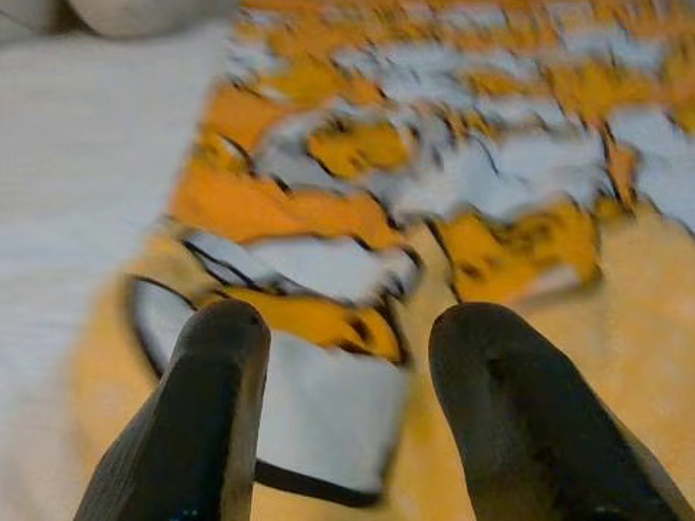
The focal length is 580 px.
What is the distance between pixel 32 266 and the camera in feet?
1.241

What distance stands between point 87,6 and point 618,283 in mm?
891

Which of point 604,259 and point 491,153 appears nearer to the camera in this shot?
point 604,259

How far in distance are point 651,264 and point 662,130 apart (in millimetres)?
239

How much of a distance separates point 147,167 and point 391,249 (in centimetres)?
26.1

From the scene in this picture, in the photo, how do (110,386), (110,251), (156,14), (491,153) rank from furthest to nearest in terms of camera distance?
(156,14), (491,153), (110,251), (110,386)

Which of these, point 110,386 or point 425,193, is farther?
point 425,193

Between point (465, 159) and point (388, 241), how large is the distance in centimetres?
14.7

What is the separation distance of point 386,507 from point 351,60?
65.2 cm

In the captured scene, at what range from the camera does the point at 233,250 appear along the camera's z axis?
0.373 m

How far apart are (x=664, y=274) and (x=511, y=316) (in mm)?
300

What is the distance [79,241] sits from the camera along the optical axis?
40.5 centimetres

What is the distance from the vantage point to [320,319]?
305 mm

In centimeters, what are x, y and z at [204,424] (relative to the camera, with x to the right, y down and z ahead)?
(-1.6, 1.8, 6.4)

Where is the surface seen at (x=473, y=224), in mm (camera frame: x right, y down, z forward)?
(83, -23, 397)

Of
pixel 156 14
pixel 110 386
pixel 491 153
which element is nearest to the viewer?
pixel 110 386

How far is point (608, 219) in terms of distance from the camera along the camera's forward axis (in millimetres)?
406

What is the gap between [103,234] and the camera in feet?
1.354

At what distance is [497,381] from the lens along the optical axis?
0.256ft

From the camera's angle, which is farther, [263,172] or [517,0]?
[517,0]

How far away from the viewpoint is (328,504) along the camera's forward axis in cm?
20.9

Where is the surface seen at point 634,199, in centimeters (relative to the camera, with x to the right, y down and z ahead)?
(20.4, -4.3, 43.1)

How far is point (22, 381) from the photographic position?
0.941ft
